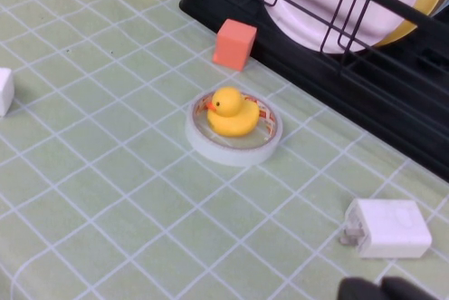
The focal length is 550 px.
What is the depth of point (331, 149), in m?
0.527
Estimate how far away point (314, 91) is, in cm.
56.8
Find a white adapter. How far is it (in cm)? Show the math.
Pixel: (387, 227)
Edge pixels: (342, 227), (428, 230)
Span in pixels = √((428 - 342)² + (230 - 227)²) = 86 px
Real span ≈ 6.8 cm
Depth = focal length × real span / span in pixels = 550 × 6.8 / 86 = 43.5 cm
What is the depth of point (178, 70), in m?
0.574
